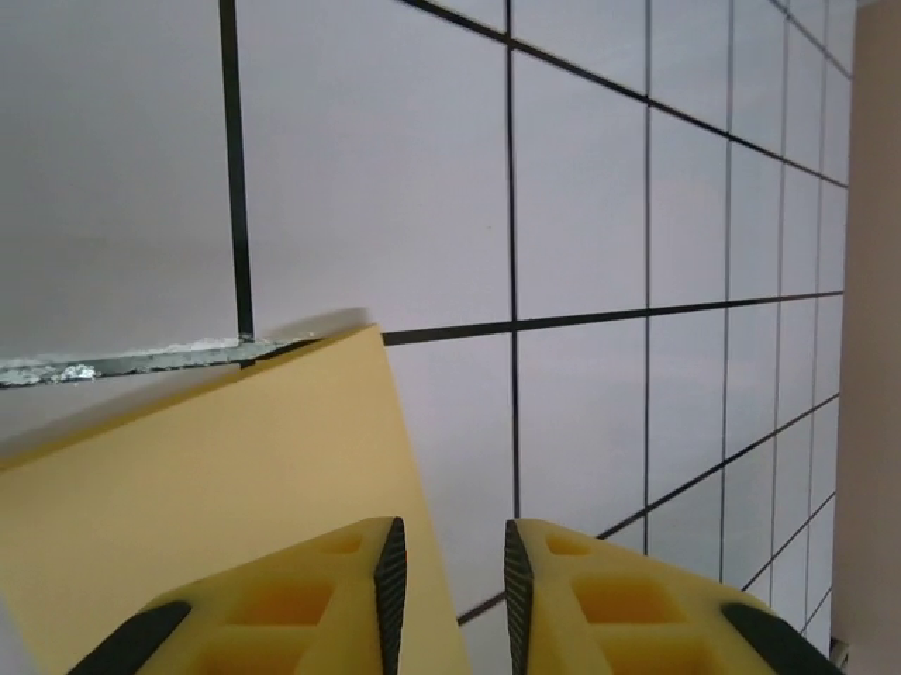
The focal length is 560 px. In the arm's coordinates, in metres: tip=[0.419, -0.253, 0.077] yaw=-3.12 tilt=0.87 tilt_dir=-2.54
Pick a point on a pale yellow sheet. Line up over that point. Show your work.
Pale yellow sheet: at (289, 450)
Where the gripper would land: (271, 469)
Error right in the picture ≈ 0.005 m
Error up in the picture ≈ 0.004 m
Picture right, in the arm's axes = (cos(yaw), sin(yaw)) = (cos(-3.12), sin(-3.12)) = (-1.000, -0.022)
Picture up, in the arm's axes = (-sin(yaw), cos(yaw)) = (0.022, -1.000)
Move = error right · picture right + error up · picture up = 0.005 · (-1.000, -0.022) + 0.004 · (0.022, -1.000) = (-0.005, -0.004) m
Goal = tip + move = (0.419, -0.253) + (-0.005, -0.004) = (0.414, -0.257) m
Length of the move = √((-0.005)² + (-0.004)²) = 0.006 m
Lined up before the move (within 0.02 m)? 0.006 < 0.02, so yes
